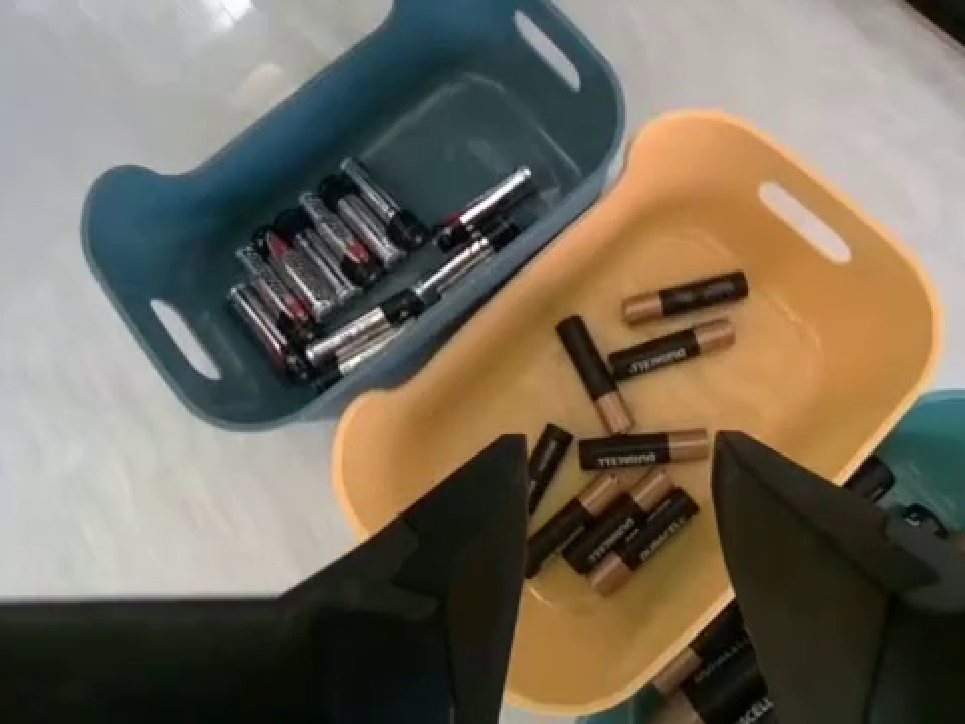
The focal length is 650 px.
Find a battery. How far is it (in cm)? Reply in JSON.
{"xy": [358, 264], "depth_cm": 23.7}
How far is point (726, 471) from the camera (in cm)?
9.7
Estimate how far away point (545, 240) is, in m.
0.20
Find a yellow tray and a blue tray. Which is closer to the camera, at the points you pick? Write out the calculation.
Yellow tray: pixel (819, 375), depth ≈ 21.8 cm
Blue tray: pixel (453, 103), depth ≈ 25.2 cm
Comparison: 21.8 < 25.2
Closer: yellow tray
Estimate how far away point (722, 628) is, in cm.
20.2
